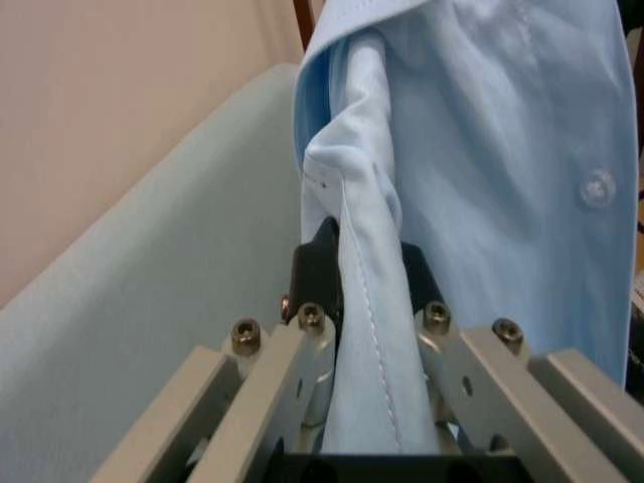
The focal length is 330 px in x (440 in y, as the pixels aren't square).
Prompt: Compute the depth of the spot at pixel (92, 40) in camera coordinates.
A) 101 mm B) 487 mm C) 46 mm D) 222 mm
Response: B)

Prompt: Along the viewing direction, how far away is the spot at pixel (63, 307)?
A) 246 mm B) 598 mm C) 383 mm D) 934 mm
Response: C)

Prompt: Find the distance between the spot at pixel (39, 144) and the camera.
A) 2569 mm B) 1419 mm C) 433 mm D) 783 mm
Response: C)

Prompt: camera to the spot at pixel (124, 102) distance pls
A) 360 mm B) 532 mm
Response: B)

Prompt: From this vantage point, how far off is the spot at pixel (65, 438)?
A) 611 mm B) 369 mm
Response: B)

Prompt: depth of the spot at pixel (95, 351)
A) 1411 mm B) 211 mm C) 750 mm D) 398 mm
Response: D)

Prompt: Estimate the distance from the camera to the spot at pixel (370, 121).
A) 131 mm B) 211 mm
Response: A)

